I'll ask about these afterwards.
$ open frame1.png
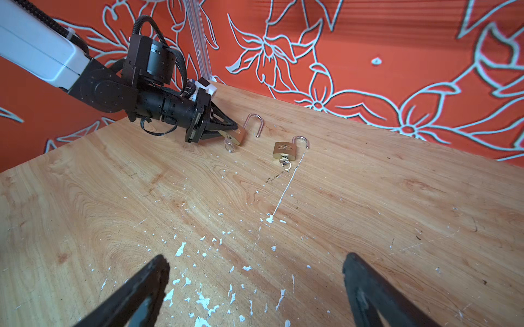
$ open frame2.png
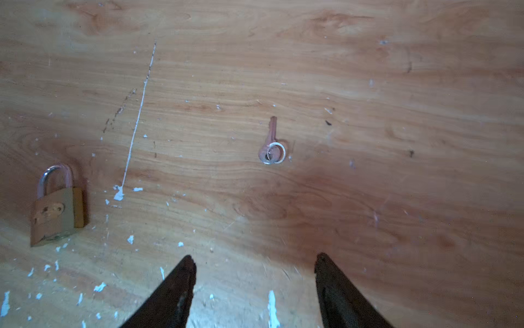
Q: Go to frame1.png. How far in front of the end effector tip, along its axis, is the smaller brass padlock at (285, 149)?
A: about 30.4 cm
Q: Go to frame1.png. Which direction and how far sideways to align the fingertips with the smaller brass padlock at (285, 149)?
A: right: 6.8 cm
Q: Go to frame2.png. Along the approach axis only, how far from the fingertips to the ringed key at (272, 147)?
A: about 9.5 cm
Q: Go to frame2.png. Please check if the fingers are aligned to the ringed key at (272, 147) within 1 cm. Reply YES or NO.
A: NO
